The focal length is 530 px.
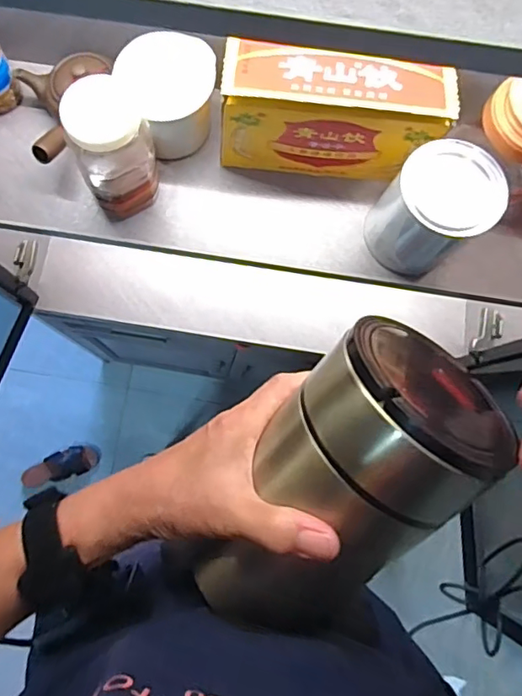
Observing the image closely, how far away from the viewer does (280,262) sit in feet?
2.012

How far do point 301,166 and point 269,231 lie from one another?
0.084m

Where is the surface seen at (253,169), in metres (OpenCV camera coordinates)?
(-0.011, -0.217, 0.625)

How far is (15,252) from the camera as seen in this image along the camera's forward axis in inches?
32.26

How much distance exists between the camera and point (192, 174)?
619mm

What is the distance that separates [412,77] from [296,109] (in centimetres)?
11.8

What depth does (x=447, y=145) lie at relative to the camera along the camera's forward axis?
51.3 cm

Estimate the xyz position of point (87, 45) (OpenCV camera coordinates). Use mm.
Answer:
(-200, -348, 563)

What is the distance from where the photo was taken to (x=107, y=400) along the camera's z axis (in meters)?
1.714

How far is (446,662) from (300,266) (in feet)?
2.718

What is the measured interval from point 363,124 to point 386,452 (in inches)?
14.74

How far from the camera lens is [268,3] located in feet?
0.803

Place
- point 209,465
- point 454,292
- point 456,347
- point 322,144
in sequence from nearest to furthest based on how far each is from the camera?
point 209,465 < point 322,144 < point 454,292 < point 456,347

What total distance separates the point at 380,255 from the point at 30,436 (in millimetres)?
1404

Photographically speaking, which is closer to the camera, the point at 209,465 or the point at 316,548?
the point at 316,548

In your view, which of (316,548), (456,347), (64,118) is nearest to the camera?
(316,548)

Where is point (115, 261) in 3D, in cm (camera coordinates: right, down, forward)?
(-27.0, -16.2, 94.7)

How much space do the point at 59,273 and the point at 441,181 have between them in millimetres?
694

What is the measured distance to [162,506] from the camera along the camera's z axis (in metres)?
0.305

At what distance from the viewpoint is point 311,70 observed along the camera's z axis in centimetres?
50.4

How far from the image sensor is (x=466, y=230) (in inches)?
20.26

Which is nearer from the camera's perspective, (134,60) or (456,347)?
(134,60)
